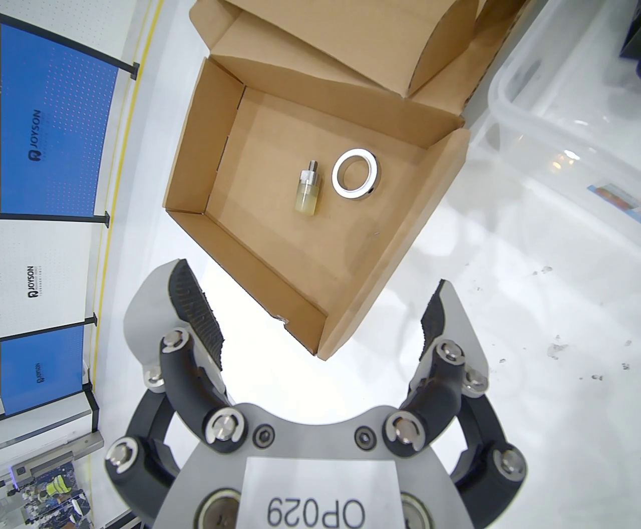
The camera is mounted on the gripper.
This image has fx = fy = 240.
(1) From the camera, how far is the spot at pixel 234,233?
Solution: 36.1 centimetres
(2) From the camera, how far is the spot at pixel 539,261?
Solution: 18.1 centimetres
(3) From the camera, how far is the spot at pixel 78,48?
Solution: 128.7 centimetres
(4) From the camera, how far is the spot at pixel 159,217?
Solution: 162.1 centimetres
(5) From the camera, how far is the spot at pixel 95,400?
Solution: 295.2 centimetres
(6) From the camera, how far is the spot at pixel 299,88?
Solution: 24.3 centimetres
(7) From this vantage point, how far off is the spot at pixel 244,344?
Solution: 38.0 centimetres
